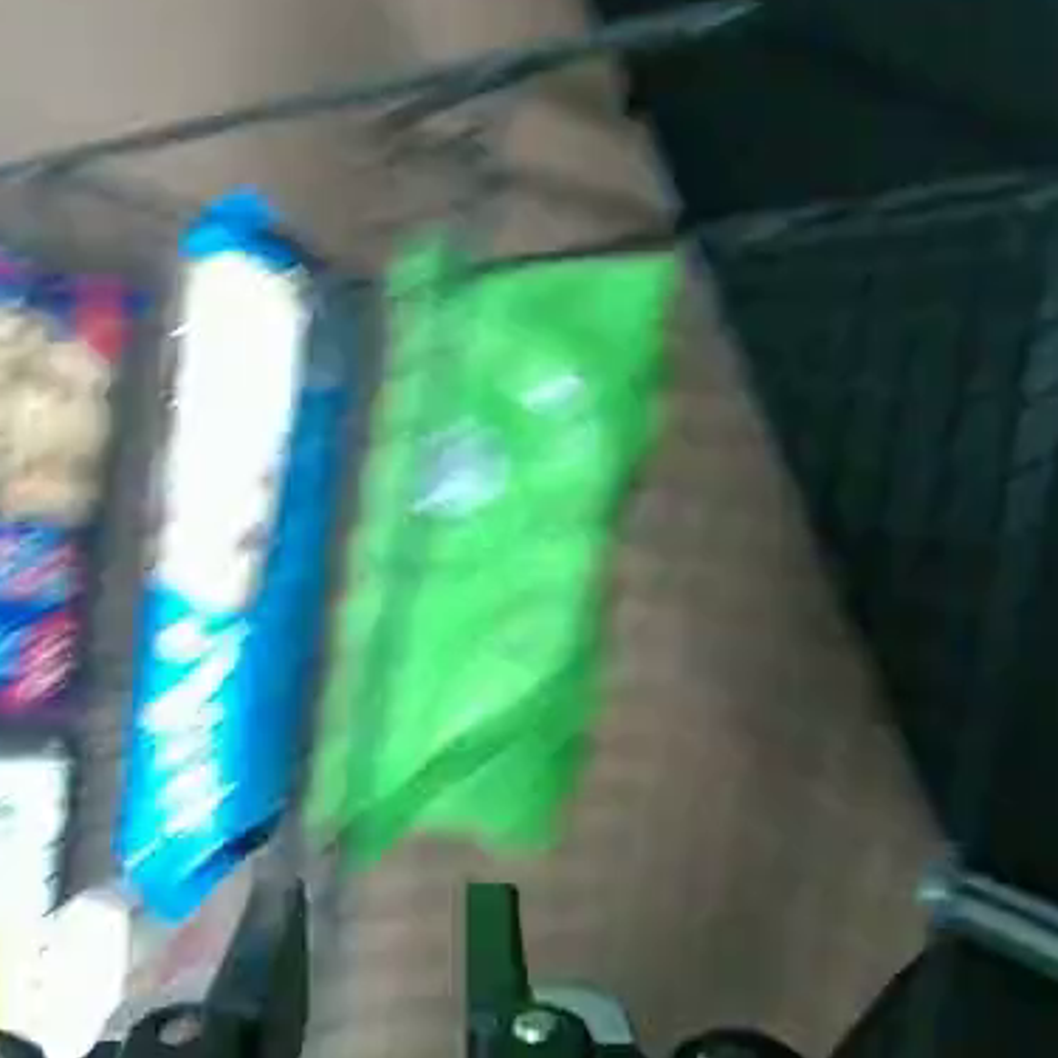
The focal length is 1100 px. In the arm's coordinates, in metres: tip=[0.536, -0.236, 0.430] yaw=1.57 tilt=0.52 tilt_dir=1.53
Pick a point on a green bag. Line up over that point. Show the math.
Green bag: pixel (514, 418)
Going straight down, the gripper lands at: (15, 579)
Error right in the picture ~ 0.043 m
Error up in the picture ~ 0.071 m
Picture right, in the arm's axes = (cos(yaw), sin(yaw)) = (cos(1.57), sin(1.57)) = (0.001, 1.000)
Picture up, in the arm's axes = (-sin(yaw), cos(yaw)) = (-1.000, 0.001)
Move = error right * picture right + error up * picture up = 0.043 * (0.001, 1.000) + 0.071 * (-1.000, 0.001) = (-0.071, 0.043) m
Target = tip + move = (0.536, -0.236) + (-0.071, 0.043) = (0.465, -0.193) m
Distance to move = sqrt((-0.071)**2 + 0.043**2) = 0.083 m
Lined up before moving (within 0.02 m)? 0.083 >= 0.02, so no
